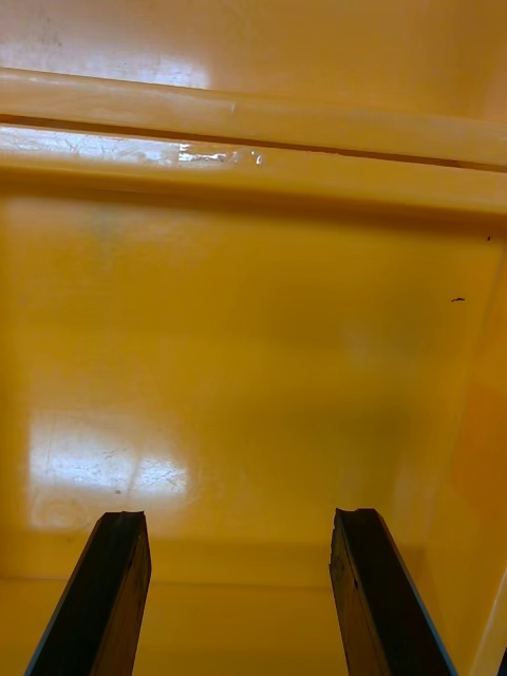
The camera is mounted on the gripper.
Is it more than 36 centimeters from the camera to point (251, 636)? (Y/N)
N

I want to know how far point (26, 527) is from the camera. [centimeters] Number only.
27.9

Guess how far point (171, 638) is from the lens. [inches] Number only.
10.7

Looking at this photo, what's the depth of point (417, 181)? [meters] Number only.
0.159

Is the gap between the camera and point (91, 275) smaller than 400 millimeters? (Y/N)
Y

